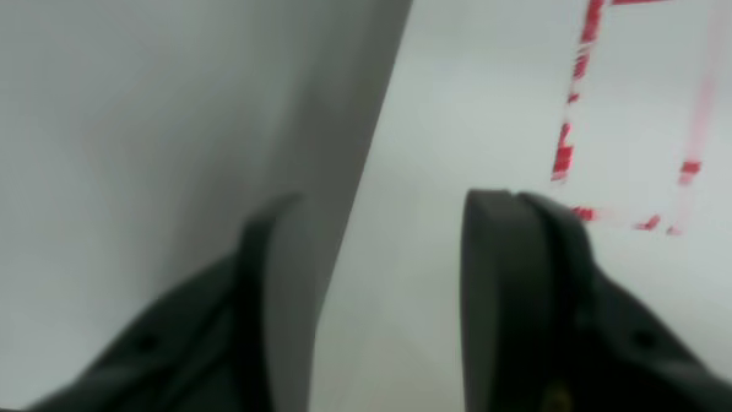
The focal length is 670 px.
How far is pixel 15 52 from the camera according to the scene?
18.35 inches

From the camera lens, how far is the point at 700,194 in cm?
36.5

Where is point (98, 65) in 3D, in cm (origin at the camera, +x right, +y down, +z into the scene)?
(-19.3, -10.0, 50.9)

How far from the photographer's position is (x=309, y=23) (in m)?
0.634

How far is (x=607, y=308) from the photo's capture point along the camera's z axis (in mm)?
87

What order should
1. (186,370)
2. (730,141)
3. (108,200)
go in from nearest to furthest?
(186,370), (730,141), (108,200)

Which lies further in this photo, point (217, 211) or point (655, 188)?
point (217, 211)

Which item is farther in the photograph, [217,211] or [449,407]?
[217,211]

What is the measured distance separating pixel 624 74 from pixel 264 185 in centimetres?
33.0

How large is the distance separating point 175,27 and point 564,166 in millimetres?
322

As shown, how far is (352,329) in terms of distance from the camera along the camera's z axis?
0.460m

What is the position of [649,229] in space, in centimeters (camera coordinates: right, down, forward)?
(16.2, 1.4, 37.3)

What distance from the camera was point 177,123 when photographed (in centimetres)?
56.1

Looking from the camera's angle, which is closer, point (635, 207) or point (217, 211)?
point (635, 207)

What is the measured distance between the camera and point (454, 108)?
1.609 feet

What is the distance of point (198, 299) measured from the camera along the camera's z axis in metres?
0.095

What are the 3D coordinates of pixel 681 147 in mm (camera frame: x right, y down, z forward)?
(184, -34, 382)

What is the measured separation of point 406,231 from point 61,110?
0.847 ft

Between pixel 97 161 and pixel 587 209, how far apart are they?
0.357 m

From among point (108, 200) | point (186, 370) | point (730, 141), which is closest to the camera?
point (186, 370)

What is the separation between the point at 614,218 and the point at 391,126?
0.194 meters

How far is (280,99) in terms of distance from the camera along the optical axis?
24.56 inches

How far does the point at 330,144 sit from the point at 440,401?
331mm
